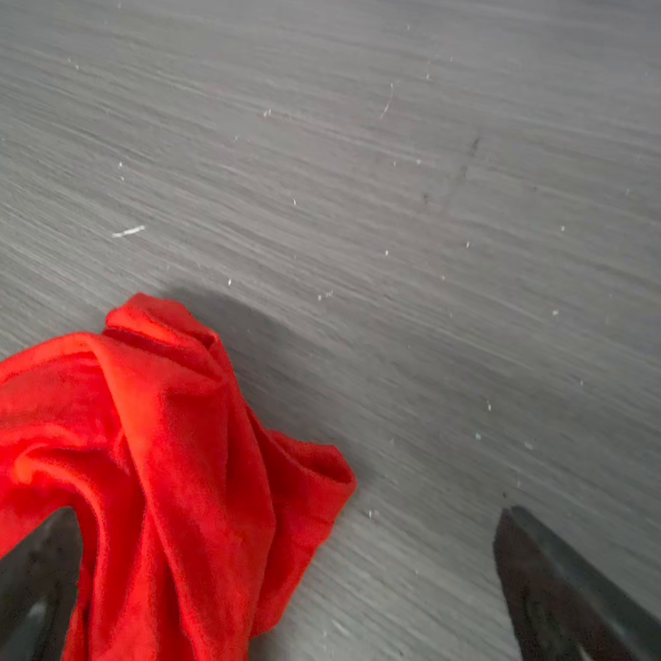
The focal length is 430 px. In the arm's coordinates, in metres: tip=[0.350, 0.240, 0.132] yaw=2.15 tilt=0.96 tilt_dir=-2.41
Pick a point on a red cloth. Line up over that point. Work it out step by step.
Red cloth: pixel (109, 424)
Spot straight below the gripper: (342, 523)
Error right in the image ≈ -0.080 m
Error up in the image ≈ 0.032 m
Image right, in the arm's axes = (cos(yaw), sin(yaw)) = (cos(2.15), sin(2.15)) = (-0.547, 0.837)
Image up, in the arm's axes = (-sin(yaw), cos(yaw)) = (-0.837, -0.547)
Move = error right × image right + error up × image up = -0.080 × (-0.547, 0.837) + 0.032 × (-0.837, -0.547) = (0.017, -0.084) m
Target = tip + move = (0.350, 0.240) + (0.017, -0.084) = (0.367, 0.156) m
Distance to move = √(0.017² + (-0.084)²) = 0.086 m
Lined up before moving (within 0.02 m)? 0.086 ≥ 0.02, so no
